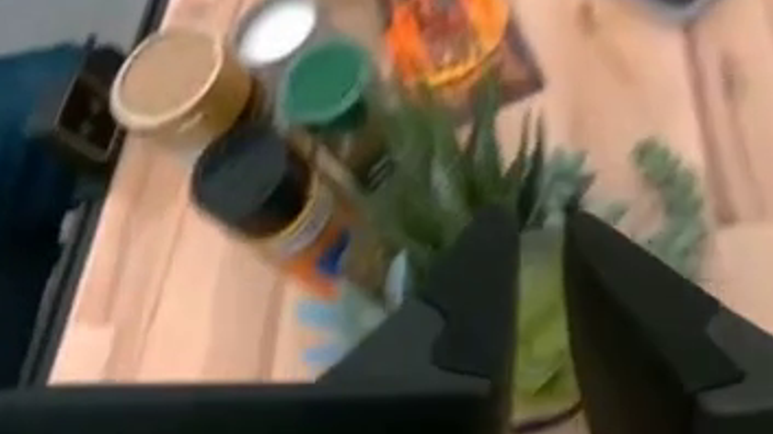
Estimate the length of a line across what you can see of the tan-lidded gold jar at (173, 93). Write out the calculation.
Physical size: about 5.8 cm
Opposite edges: (119, 122), (236, 61)
Size in pixels = sqrt((236 - 119)^2 + (122 - 61)^2) = 132 px
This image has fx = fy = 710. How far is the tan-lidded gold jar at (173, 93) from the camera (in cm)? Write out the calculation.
Depth = focal length * physical size / size in pixels = 710 * 5.8 / 132 = 31.2 cm
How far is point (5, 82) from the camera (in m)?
0.730
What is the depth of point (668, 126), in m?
0.364
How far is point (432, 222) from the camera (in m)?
0.252
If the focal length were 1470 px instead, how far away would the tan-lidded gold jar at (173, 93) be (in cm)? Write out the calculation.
Depth = focal length * physical size / size in pixels = 1470 * 5.8 / 132 = 64.6 cm
